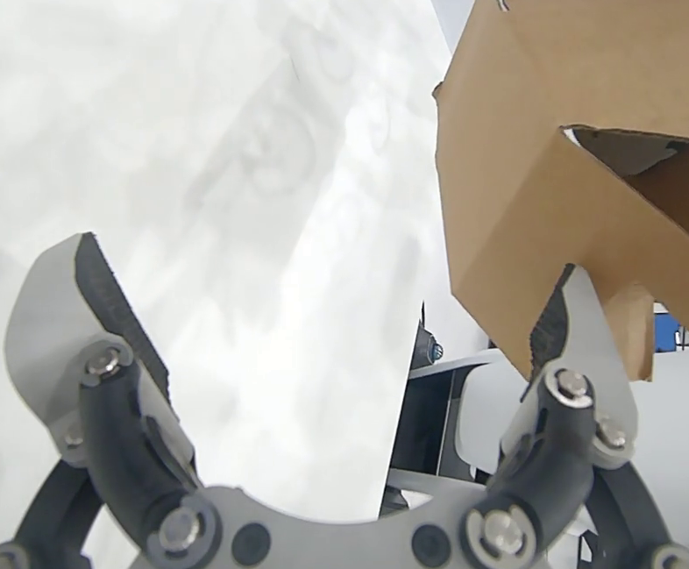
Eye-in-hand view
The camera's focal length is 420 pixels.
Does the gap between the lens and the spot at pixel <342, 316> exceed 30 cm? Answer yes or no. yes
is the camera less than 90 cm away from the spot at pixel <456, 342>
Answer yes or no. no
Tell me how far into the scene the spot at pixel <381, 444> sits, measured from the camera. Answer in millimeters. approx. 421 mm
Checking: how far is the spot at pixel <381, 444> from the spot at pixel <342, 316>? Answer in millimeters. approx. 144 mm
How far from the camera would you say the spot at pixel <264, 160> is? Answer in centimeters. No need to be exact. approx. 29 cm
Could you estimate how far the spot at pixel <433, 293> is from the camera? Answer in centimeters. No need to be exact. approx. 190 cm
